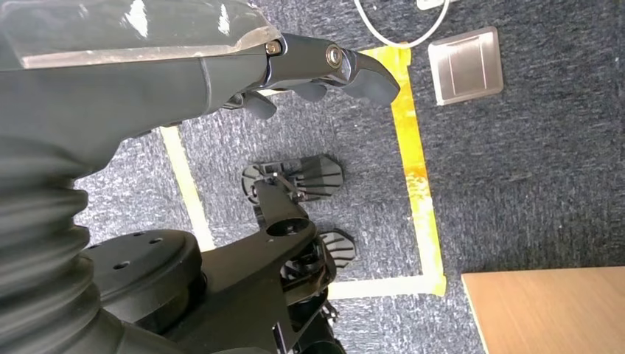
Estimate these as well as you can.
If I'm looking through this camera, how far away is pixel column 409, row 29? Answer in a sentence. Pixel column 409, row 29 lies at roughly 58.7 centimetres from the camera.
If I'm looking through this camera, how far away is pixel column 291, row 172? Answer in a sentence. Pixel column 291, row 172 lies at roughly 71.8 centimetres from the camera.
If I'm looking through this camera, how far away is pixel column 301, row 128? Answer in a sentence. Pixel column 301, row 128 lies at roughly 69.6 centimetres from the camera.
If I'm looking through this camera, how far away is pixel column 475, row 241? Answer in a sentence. Pixel column 475, row 241 lies at roughly 67.5 centimetres from the camera.
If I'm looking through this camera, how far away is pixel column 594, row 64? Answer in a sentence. Pixel column 594, row 64 lies at roughly 53.3 centimetres from the camera.
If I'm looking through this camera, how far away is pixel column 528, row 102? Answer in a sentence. Pixel column 528, row 102 lies at roughly 57.4 centimetres from the camera.
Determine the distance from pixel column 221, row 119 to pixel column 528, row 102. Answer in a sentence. A straight line from pixel column 221, row 119 to pixel column 528, row 102 would be 62.3 centimetres long.
